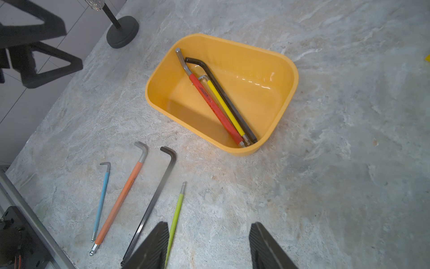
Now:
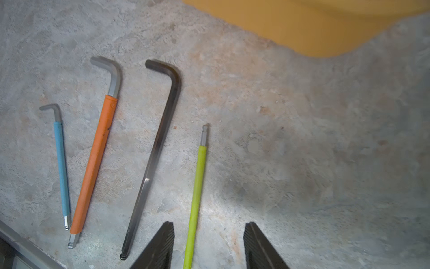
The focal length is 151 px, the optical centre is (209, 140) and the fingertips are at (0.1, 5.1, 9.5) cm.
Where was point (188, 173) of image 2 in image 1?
[172, 209]
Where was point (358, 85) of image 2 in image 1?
[257, 170]
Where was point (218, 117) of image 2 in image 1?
[191, 178]
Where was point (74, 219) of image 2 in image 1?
[99, 233]
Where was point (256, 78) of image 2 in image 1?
[211, 161]
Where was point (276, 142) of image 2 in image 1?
[218, 195]
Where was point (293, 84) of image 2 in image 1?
[228, 166]
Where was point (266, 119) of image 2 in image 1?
[215, 182]
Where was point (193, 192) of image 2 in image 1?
[172, 220]
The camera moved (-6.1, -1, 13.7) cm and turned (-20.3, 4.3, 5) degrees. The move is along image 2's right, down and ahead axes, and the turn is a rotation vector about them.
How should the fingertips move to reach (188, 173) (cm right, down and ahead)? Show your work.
Same point in image 1: (172, 209)
Lens distortion: small
Corrected for the turn = (172, 209) rotated by (20.3, -4.3, -5) degrees = (167, 155)
Shift in x = 167 - 188 = -21 px
Pixels from centre = 167 - 209 = -42 px
Depth = (focal length × move right - pixels from centre × move ahead) / shift = (151 × (-6.1) - (-42) × 13.7) / (-21) = (-921.1 - (-575.4)) / (-21) = -345.7 / (-21) = 16.5 cm
Right of the camera ≈ -2.3 cm
Down from the camera ≈ 3.3 cm
From the fingertips = (right, down, depth) - fingertips = (-2.3, 3.3, 16.5) - (0.1, 5.1, 9.5) = (-2.4, -1.8, 7.0) cm
Between the fingers? no
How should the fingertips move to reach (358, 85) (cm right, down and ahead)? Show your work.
Same point in image 1: (257, 170)
Lens distortion: small
Corrected for the turn = (257, 170) rotated by (20.3, -4.3, -5) degrees = (245, 112)
Shift in x = 245 - 358 = -113 px
Pixels from centre = 245 - 209 = 36 px
Depth = (focal length × move right - pixels from centre × move ahead) / shift = (151 × (-6.1) - 36 × 13.7) / (-113) = (-921.1 - 493.2) / (-113) = -1414.3 / (-113) = 12.5 cm
Right of the camera ≈ 12.4 cm
Down from the camera ≈ -4.3 cm
From the fingertips = (right, down, depth) - fingertips = (12.4, -4.3, 12.5) - (0.1, 5.1, 9.5) = (12.3, -9.4, 3.0) cm
Between the fingers? no
